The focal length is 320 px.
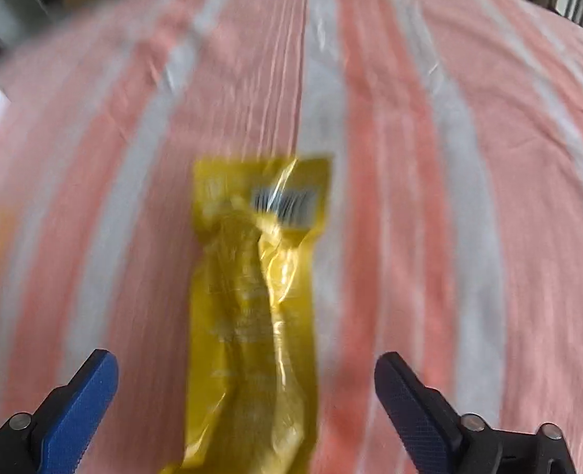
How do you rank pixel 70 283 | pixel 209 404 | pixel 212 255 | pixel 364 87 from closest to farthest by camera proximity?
pixel 209 404 < pixel 212 255 < pixel 70 283 < pixel 364 87

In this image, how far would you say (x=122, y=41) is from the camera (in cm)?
28.1

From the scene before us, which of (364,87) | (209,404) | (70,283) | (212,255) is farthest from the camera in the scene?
(364,87)

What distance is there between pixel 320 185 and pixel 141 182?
4.33 inches

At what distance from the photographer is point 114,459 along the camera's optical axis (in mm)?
111

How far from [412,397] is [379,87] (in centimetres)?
17.8

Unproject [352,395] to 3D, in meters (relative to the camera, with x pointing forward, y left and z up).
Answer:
(0.117, -0.026, -0.062)

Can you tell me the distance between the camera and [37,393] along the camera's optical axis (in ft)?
0.42

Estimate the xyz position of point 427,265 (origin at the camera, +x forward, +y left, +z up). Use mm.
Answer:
(137, -62, -12)

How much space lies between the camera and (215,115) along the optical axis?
0.636ft

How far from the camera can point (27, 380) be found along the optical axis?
131 millimetres

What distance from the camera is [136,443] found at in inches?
4.49

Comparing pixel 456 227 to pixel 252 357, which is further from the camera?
pixel 456 227

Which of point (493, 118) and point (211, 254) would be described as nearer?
point (211, 254)

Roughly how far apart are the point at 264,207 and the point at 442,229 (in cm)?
8.4

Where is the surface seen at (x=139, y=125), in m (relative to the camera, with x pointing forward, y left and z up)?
(0.203, 0.105, 0.082)

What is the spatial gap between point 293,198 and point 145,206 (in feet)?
0.30

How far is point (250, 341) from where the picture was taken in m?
0.12

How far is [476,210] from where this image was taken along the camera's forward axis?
0.14 m

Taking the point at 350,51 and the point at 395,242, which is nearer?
the point at 395,242

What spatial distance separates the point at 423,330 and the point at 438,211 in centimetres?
5.8

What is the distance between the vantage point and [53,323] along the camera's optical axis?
146mm

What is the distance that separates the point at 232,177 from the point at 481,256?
12.4 cm
